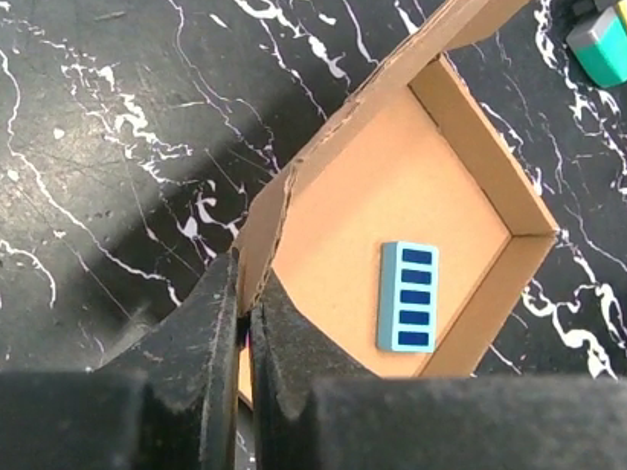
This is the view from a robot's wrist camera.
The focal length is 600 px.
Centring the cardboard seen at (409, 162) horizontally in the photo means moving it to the left.
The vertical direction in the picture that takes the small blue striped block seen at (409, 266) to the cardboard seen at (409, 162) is up.
